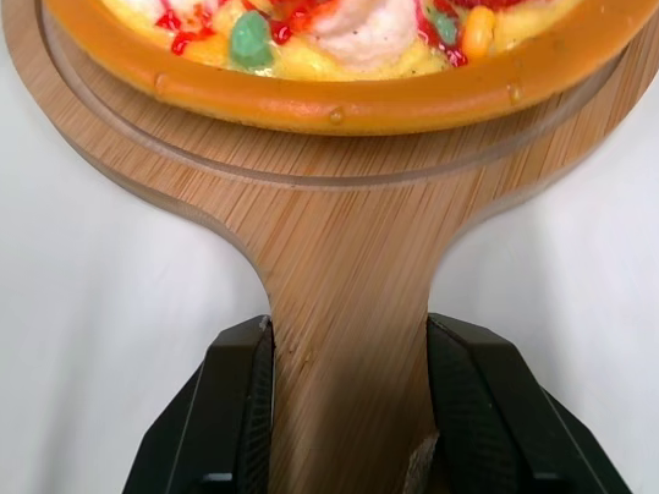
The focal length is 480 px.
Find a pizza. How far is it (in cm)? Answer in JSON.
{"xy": [301, 34], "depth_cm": 10.6}
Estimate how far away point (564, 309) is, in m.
0.112
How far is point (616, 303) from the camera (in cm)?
11.2
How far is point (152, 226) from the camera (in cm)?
12.5
